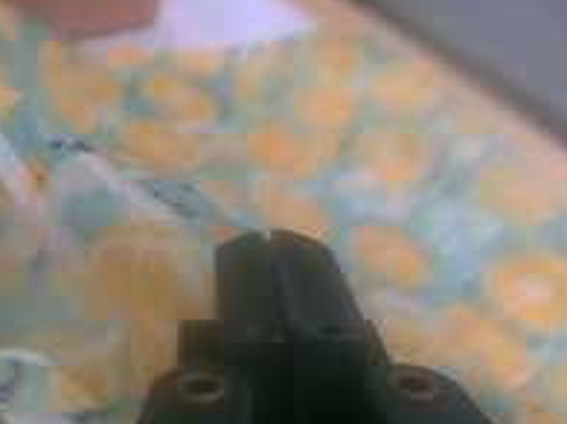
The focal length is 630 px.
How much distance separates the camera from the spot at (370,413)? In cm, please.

6.9 cm

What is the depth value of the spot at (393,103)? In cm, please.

44.9 cm

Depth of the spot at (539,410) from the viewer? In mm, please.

294 mm

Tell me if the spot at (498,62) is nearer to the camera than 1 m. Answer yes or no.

No

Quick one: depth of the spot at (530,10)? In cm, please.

174.4 cm

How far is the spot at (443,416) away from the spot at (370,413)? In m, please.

0.008 m

